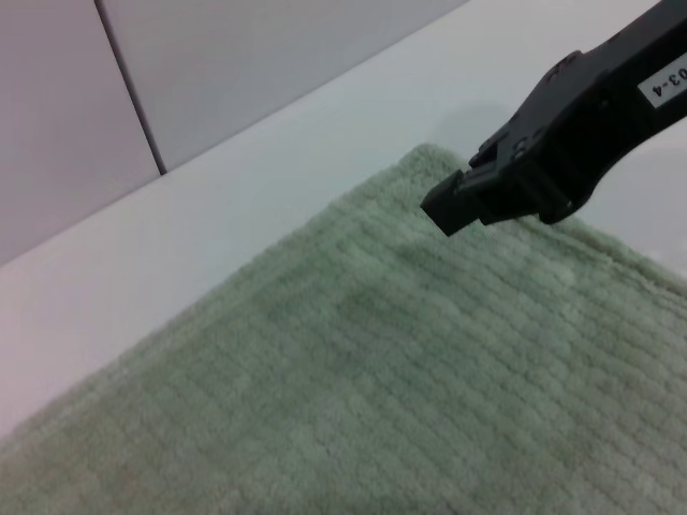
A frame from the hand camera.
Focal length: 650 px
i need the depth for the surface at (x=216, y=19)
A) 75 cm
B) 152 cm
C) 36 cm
C
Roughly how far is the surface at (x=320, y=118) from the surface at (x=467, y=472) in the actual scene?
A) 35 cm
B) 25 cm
B
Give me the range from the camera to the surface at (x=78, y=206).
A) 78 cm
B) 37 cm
B
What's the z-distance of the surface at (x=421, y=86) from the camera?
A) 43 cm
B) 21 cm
A
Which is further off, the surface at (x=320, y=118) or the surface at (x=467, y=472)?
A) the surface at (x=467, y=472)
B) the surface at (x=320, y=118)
B
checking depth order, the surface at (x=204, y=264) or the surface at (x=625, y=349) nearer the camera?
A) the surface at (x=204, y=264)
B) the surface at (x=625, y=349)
B
